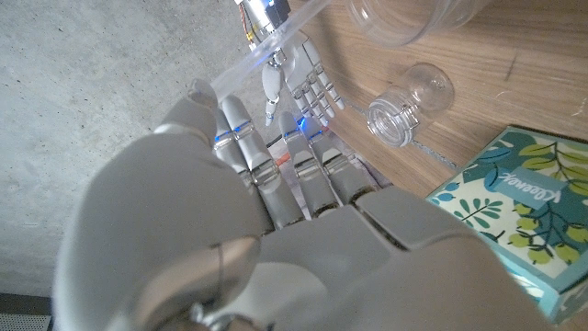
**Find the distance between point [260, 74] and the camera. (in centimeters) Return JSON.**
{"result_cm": 86.1}

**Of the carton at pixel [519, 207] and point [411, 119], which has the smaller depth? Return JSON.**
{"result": "carton at pixel [519, 207]"}

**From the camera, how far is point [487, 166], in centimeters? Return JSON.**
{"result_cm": 21.6}

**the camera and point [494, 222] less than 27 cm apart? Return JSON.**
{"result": true}

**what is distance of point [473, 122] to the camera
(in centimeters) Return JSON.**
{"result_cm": 27.7}

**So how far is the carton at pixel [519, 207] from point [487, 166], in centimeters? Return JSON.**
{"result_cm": 4.7}

